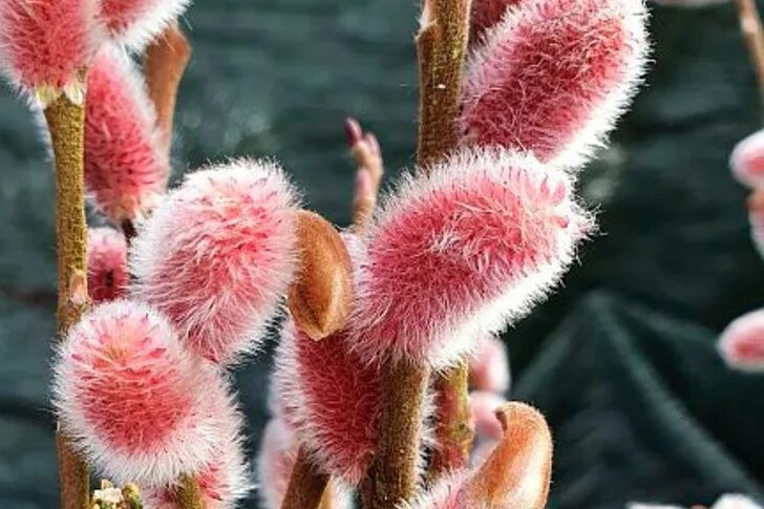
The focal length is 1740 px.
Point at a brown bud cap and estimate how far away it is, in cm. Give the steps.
Location: (321, 279)
Edge pixels: (319, 216), (322, 337)
Size in the image = √((322 − 319)² + (337 − 216)²) = 121 px
True size ≈ 1.2 cm
Depth = focal length × true size / size in the image = 1740 × 1.2 / 121 = 17.3 cm
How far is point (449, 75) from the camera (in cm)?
17.2
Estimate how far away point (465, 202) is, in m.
0.157
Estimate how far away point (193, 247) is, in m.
0.166
